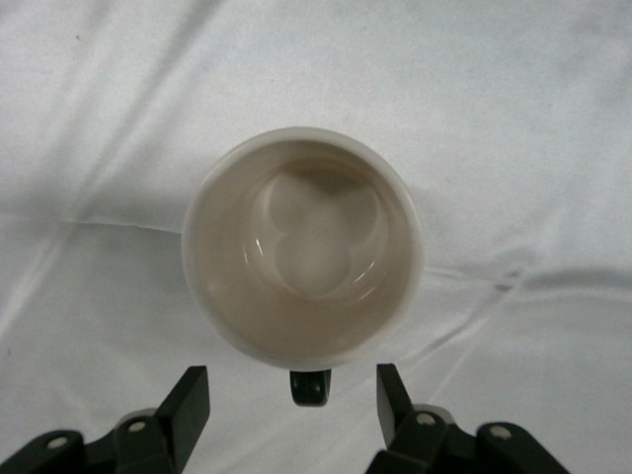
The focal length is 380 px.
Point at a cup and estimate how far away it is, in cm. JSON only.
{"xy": [301, 236], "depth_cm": 21.6}
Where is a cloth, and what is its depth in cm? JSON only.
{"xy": [495, 103], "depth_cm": 21.9}
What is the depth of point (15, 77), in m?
0.249
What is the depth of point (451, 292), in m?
0.232
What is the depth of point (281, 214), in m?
0.215
